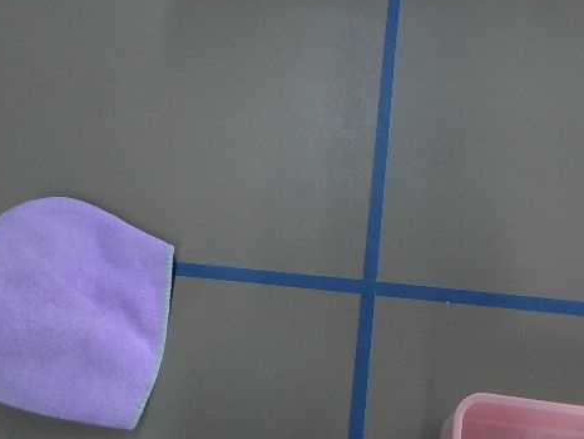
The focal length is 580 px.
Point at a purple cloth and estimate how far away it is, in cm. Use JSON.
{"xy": [65, 299], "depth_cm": 39.0}
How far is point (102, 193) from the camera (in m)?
0.45
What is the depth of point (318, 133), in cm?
46.2
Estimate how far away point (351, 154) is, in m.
0.46
